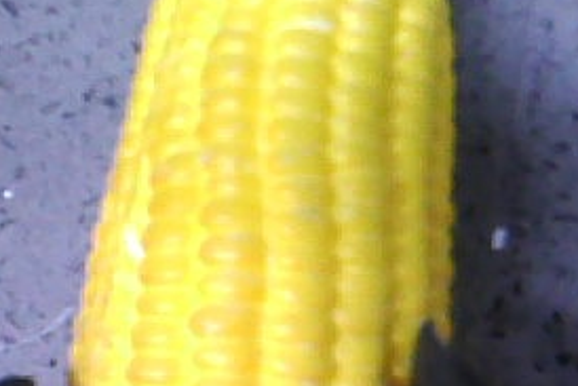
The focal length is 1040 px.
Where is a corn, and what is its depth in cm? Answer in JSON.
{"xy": [271, 258], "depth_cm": 10.5}
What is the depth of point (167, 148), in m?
0.115
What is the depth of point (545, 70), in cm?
16.3
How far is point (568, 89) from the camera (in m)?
0.162
